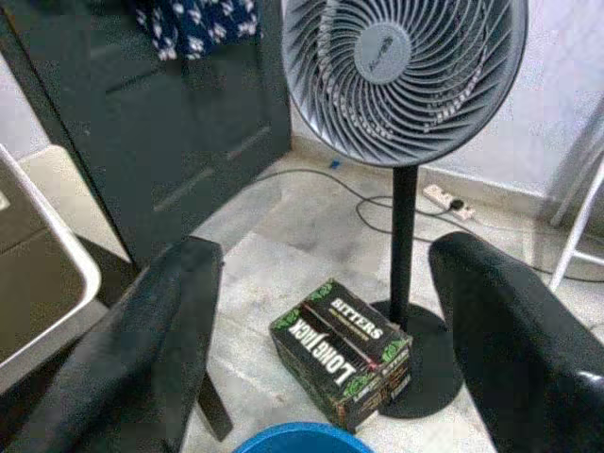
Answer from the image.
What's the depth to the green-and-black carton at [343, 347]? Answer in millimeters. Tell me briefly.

The green-and-black carton at [343, 347] lies at roughly 713 mm from the camera.

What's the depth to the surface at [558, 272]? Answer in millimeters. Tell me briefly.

The surface at [558, 272] lies at roughly 831 mm from the camera.

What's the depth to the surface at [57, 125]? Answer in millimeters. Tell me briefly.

The surface at [57, 125] lies at roughly 781 mm from the camera.

